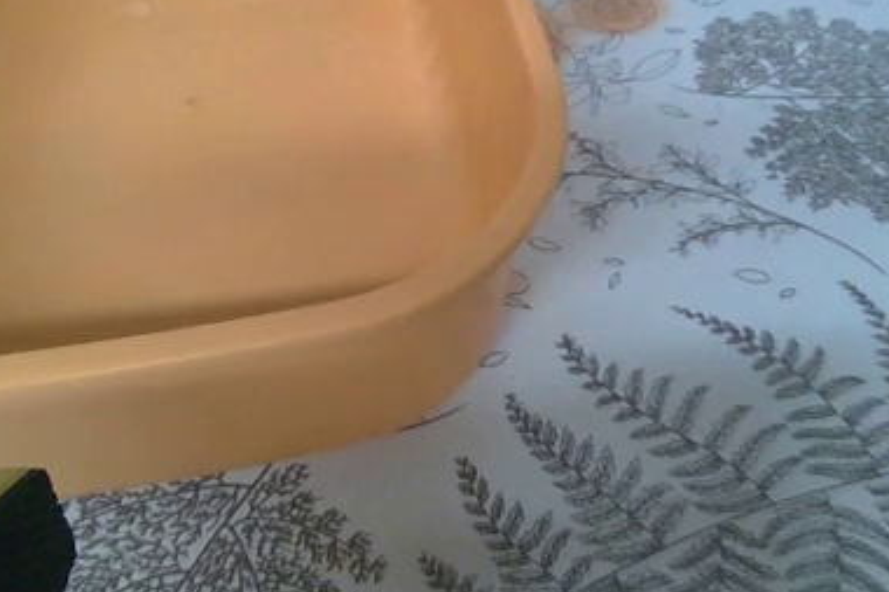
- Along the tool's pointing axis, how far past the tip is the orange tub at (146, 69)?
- Approx. 0.182 meters
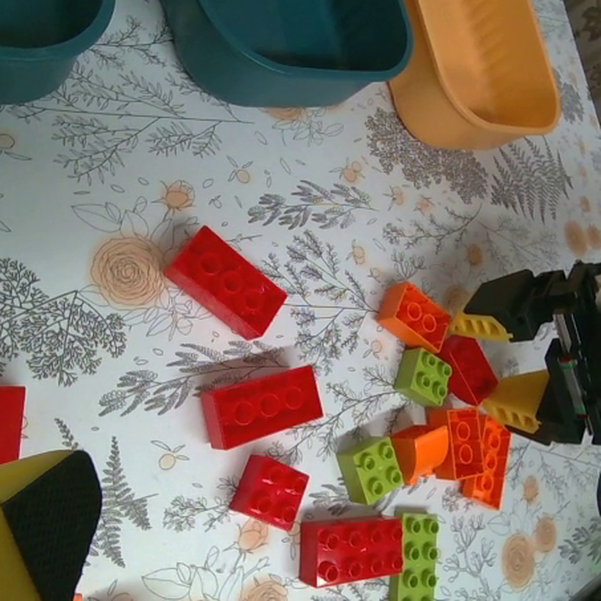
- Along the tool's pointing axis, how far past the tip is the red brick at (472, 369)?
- Approx. 0.251 meters
